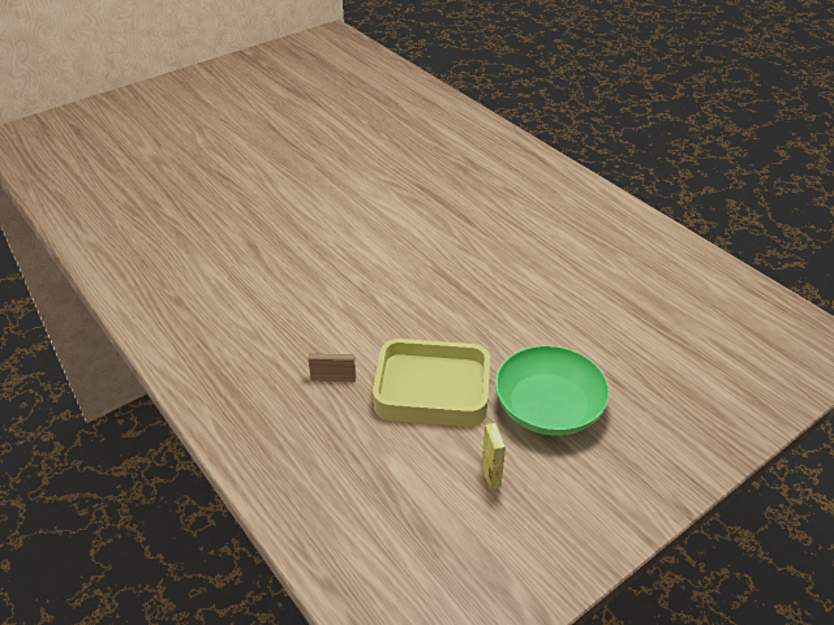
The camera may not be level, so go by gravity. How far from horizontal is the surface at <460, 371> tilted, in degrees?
0°
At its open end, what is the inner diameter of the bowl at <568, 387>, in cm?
13.0 centimeters
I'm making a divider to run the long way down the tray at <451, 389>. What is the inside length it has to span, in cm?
12.4 centimeters
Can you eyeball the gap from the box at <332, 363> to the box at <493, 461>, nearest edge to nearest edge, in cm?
19.7 centimeters
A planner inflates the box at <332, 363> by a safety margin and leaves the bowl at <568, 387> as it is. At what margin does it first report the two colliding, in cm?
17.4 centimeters
